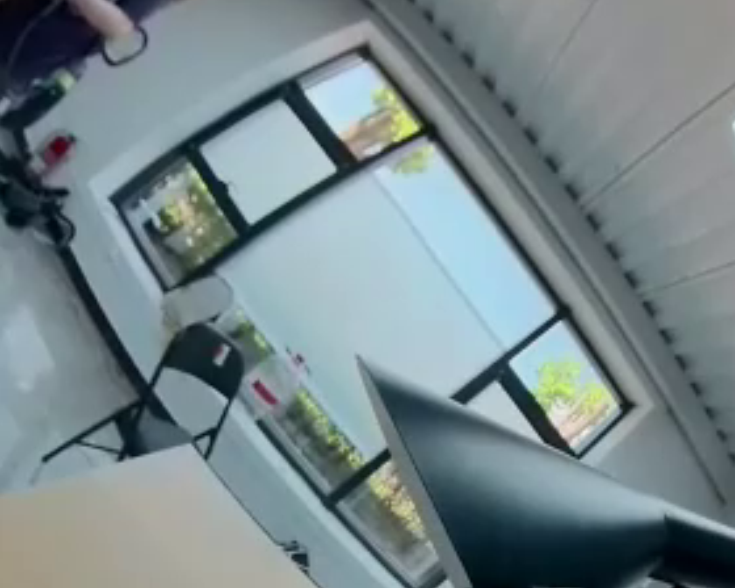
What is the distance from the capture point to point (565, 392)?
2531mm

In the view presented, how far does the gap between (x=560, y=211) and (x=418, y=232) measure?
0.961m

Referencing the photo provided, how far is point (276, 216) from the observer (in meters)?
2.805

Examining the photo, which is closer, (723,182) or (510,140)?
(723,182)

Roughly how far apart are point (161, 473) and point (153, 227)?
2.650 meters

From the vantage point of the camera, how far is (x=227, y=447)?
2259 millimetres

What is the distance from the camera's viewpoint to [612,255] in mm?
2344

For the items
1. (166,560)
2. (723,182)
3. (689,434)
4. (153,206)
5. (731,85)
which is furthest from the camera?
(153,206)

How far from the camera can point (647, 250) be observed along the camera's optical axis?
202.8 cm

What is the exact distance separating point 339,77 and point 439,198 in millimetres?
1251

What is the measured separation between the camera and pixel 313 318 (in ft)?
8.734

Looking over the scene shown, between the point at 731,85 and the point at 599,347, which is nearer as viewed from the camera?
the point at 731,85

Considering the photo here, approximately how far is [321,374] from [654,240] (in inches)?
86.68

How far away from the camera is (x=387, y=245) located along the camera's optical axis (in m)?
2.773

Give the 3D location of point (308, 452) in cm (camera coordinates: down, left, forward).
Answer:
(98.5, 41.4, 246.9)

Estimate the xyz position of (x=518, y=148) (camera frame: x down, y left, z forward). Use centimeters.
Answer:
(-100.7, -93.5, 253.3)

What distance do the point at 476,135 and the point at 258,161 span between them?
4.888ft

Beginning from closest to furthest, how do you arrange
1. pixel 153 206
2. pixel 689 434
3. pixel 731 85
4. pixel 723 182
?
pixel 731 85
pixel 723 182
pixel 689 434
pixel 153 206

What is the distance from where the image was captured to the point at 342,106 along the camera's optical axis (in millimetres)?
3039

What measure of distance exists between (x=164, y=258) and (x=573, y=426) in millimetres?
3101

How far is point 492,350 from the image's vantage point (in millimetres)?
2589

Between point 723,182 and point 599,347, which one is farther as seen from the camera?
point 599,347

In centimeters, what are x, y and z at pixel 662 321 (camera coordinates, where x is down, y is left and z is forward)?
(9.2, -192.1, 215.8)
